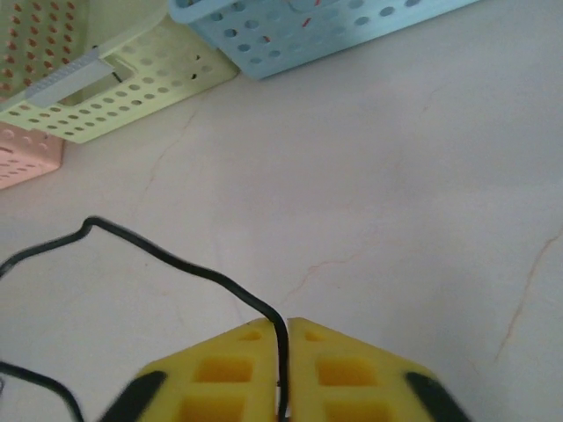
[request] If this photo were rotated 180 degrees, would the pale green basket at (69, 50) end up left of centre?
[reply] no
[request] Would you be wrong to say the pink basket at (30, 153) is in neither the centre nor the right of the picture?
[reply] no
